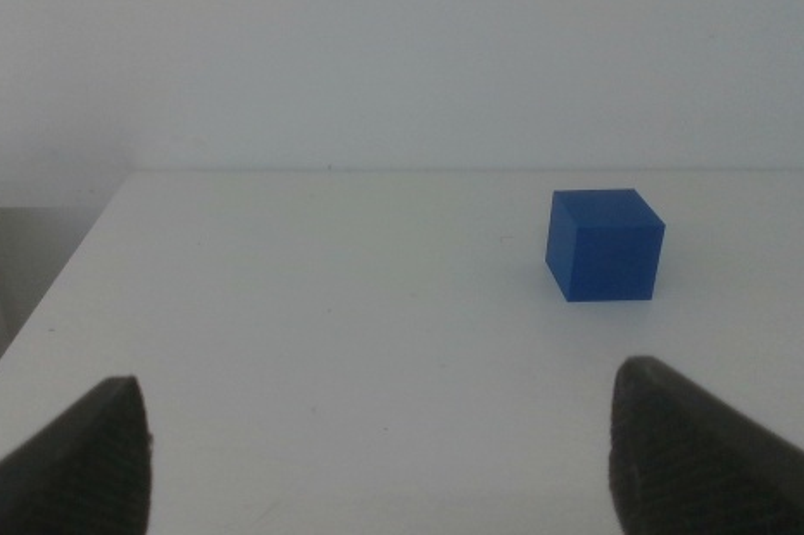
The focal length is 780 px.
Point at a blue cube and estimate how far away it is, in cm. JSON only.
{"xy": [606, 235], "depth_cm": 44.3}
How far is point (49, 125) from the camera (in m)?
0.641
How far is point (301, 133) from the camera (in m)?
0.638
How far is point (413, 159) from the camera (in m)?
0.646
